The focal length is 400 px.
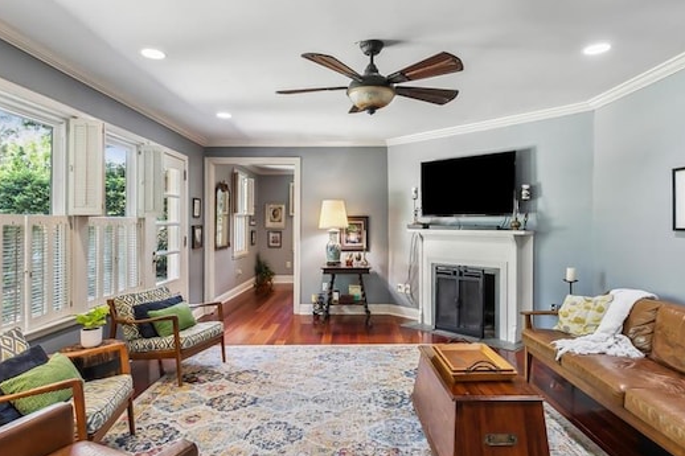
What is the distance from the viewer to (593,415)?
2816 mm

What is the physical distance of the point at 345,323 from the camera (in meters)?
5.42

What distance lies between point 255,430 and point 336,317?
309 cm

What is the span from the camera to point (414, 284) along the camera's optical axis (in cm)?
553

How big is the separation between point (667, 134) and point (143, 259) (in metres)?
4.90

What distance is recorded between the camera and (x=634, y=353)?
2.73 metres

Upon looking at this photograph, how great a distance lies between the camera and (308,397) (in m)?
3.13

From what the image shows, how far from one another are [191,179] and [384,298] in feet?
10.5

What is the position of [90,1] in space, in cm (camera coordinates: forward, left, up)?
(211, 135, 121)

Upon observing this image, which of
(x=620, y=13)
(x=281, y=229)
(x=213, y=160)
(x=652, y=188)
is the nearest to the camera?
(x=620, y=13)

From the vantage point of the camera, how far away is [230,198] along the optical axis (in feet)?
22.9

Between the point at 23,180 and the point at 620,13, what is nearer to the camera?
the point at 620,13

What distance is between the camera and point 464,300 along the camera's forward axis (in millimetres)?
4828

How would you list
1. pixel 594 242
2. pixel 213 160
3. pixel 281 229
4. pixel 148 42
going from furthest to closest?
pixel 281 229, pixel 213 160, pixel 594 242, pixel 148 42

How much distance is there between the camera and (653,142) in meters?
3.16

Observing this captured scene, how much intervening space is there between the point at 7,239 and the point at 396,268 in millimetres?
4329

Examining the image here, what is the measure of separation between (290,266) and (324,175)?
332 centimetres

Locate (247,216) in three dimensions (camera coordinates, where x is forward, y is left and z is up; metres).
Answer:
(8.03, 1.89, 0.25)

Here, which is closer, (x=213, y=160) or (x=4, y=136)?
(x=4, y=136)

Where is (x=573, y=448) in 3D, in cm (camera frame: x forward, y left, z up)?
(240, -137, -131)

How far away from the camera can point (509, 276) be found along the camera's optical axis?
4.46 m

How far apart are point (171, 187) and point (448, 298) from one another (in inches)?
148

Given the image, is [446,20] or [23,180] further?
[23,180]
